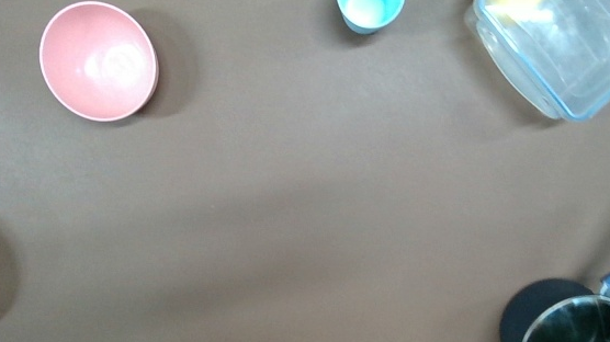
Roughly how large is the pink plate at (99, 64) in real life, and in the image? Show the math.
True size ≈ 13.4 cm
Edge pixels: (58, 100), (136, 23)
Size in the image = √((136 - 58)² + (100 - 23)²) = 110 px
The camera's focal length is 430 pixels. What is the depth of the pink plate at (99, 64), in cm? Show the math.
Distance from the camera = focal length × true size / size in the image = 430 × 13.4 / 110 = 52.4 cm
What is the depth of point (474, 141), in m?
0.586
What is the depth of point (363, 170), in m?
0.590
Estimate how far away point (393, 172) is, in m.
0.592
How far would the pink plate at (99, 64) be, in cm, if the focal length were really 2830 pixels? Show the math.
Distance from the camera = focal length × true size / size in the image = 2830 × 13.4 / 110 = 344.7 cm
